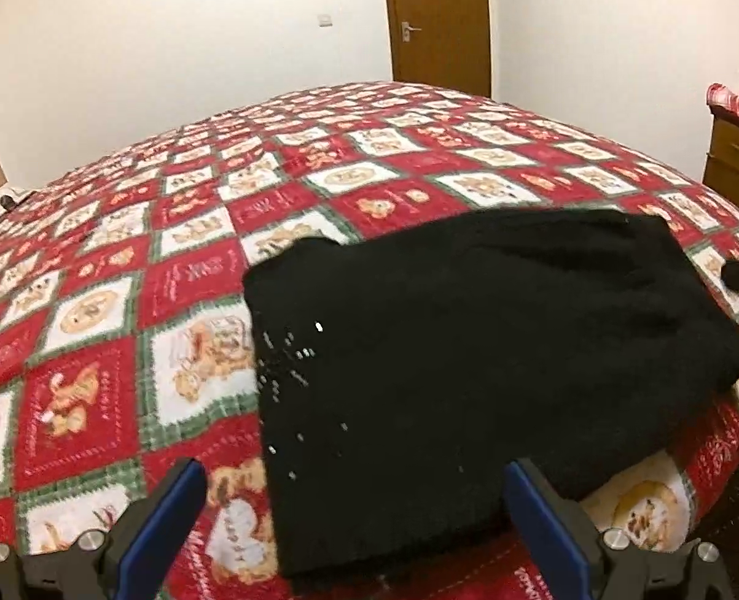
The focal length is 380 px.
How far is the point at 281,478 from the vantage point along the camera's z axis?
120mm

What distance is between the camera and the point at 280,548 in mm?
102

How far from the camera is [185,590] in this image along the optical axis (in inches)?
3.87

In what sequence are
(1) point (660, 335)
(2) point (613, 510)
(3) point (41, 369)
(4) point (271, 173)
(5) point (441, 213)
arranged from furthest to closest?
1. (4) point (271, 173)
2. (5) point (441, 213)
3. (3) point (41, 369)
4. (1) point (660, 335)
5. (2) point (613, 510)

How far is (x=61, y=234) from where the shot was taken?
411 mm

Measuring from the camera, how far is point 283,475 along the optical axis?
121mm

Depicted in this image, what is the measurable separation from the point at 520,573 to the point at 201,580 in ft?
0.416

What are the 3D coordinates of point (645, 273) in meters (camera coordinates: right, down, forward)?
(0.170, -0.023, 0.187)

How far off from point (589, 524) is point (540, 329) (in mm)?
105

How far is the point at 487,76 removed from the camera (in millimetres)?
2514

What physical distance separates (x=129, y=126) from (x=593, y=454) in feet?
7.915

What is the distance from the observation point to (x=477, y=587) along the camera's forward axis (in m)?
0.109

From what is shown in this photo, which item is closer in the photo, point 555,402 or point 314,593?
point 314,593

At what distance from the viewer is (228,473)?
136 millimetres

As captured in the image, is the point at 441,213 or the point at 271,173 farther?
the point at 271,173

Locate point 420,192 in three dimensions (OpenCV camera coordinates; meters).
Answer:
(0.046, -0.097, 0.326)

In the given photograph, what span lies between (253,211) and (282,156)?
18.8cm

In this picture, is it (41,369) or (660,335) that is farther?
(41,369)

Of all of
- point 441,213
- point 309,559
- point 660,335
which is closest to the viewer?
point 309,559

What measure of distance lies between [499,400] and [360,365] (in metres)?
0.058

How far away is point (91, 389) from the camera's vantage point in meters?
0.170

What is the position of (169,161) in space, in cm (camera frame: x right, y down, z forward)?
(-38.9, -29.1, 63.8)

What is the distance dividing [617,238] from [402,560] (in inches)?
8.41
